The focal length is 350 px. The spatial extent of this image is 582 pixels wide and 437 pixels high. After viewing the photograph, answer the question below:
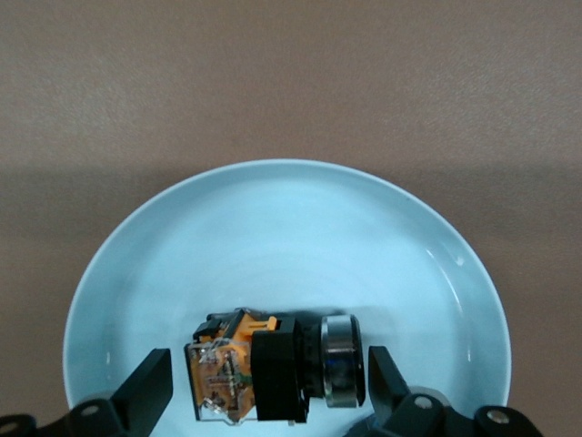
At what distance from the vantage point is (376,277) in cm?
15.5

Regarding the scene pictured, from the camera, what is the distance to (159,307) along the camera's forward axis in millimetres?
160

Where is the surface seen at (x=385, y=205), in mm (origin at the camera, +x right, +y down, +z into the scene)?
(37, -7, 143)

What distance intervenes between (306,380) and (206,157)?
99 millimetres

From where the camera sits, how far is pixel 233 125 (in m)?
0.147

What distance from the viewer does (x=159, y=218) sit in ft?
0.469

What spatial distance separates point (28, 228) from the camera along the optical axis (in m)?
0.157

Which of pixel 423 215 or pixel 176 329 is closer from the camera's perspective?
pixel 423 215

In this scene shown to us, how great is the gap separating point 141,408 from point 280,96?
129 millimetres

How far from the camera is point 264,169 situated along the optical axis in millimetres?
136

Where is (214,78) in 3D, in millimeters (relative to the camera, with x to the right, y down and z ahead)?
(-33, -59, 144)

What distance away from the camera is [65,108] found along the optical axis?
0.147 metres

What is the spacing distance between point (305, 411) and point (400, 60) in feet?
0.474

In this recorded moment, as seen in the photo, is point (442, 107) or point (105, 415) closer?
point (105, 415)

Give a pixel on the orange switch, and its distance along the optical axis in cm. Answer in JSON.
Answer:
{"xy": [273, 365], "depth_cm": 13.2}

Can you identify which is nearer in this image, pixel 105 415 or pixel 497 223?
pixel 105 415

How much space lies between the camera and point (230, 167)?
0.131m

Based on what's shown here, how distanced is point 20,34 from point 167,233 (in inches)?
3.91
